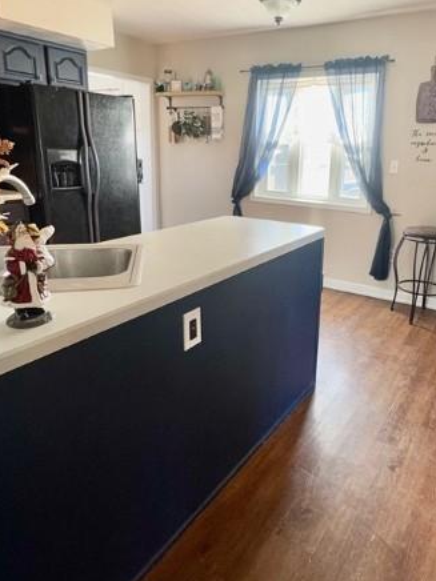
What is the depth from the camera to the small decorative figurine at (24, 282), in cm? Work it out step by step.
Edge pixels: (29, 223), (25, 329)
True size across the view ~ 24.7 cm
Apparent size = sqrt((29 - 25)**2 + (329 - 223)**2) = 106 px
Focal length ~ 410 px
Depth = focal length * true size / apparent size = 410 * 24.7 / 106 = 95.5 cm
